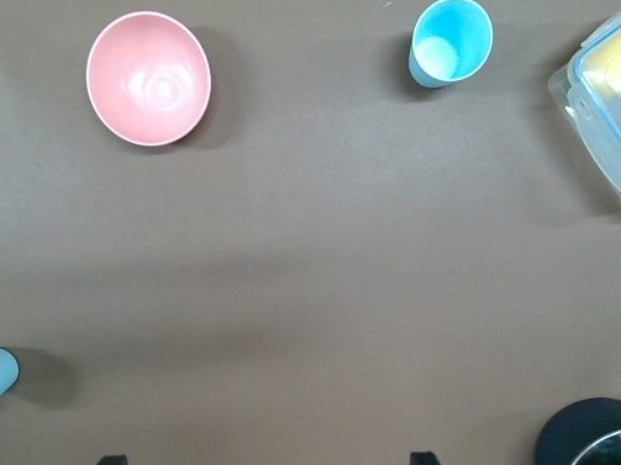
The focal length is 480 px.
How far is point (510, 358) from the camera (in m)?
0.594
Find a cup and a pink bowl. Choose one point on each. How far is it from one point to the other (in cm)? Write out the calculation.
Cup: pixel (452, 36), depth ≈ 51.4 cm
Pink bowl: pixel (147, 68), depth ≈ 53.9 cm
Gap across the image ≈ 33.9 cm
Depth gap = 53.9 − 51.4 = 2.5 cm
Straight-line distance = √(gap across the image² + depth gap²) = √(33.9² + 2.5²) = 34.0 cm
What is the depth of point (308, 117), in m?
0.548
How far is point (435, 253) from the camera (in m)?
0.573
